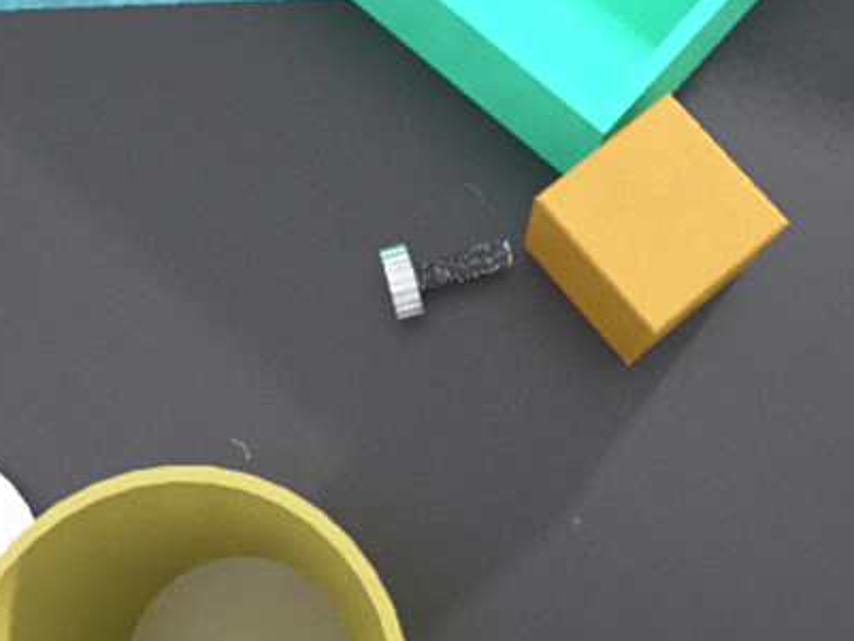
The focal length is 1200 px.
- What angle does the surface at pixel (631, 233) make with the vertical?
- 90°
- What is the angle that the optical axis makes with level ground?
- 78°
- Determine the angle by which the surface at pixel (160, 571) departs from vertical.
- 11°
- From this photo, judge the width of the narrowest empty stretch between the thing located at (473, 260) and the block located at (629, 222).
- 6 millimeters
